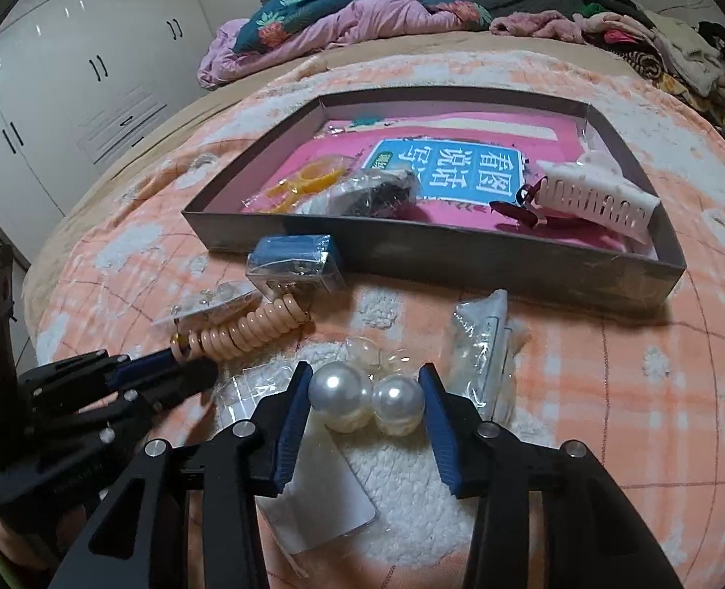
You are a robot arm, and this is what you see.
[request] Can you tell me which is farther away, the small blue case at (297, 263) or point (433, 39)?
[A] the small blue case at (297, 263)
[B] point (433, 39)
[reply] [B]
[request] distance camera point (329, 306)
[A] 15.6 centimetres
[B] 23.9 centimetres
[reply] [A]
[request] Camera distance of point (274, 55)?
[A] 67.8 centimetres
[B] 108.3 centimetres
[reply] [B]
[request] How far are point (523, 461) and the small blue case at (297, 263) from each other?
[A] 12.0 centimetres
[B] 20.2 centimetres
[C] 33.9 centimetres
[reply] [A]
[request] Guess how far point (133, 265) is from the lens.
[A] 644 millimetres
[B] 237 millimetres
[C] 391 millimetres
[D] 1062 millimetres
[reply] [B]
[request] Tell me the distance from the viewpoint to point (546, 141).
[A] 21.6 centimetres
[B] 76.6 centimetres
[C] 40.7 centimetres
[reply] [A]
